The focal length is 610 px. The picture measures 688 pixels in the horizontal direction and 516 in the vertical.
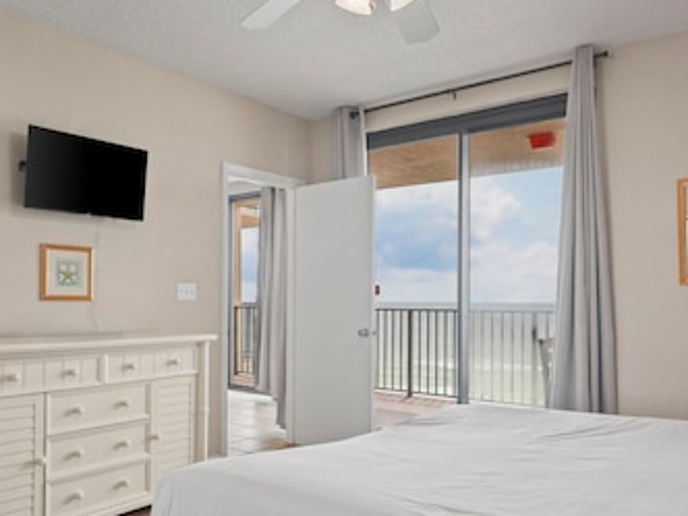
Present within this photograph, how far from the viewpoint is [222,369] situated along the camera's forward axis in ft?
14.1

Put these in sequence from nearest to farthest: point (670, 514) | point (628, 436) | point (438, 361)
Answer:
point (670, 514) < point (628, 436) < point (438, 361)

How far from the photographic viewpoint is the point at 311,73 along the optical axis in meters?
4.15

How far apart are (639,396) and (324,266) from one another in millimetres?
2263

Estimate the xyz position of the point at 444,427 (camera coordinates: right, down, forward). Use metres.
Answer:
(0.37, 0.64, 2.27)

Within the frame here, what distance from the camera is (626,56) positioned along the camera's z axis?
3.80 meters

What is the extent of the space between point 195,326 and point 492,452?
8.71ft

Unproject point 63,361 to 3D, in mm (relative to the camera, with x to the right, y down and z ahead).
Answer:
(-1315, 487, 2746)

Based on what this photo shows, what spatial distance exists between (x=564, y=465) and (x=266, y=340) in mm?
5121

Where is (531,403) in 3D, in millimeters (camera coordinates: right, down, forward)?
(1656, 1308, 5494)

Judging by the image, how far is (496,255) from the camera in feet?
16.2

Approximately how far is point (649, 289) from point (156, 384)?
2.84 m

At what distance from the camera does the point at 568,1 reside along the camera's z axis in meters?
3.23

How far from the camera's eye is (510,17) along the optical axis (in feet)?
11.1

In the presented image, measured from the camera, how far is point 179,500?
1539mm

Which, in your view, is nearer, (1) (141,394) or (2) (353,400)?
(1) (141,394)

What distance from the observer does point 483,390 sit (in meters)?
5.78

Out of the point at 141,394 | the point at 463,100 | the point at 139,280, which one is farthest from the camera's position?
the point at 463,100

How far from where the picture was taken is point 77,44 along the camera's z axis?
3.49m

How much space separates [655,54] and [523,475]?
298 cm

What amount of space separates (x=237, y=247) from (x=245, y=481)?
6.36 meters

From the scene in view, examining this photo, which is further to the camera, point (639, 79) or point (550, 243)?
point (550, 243)

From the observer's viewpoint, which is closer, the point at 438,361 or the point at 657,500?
the point at 657,500
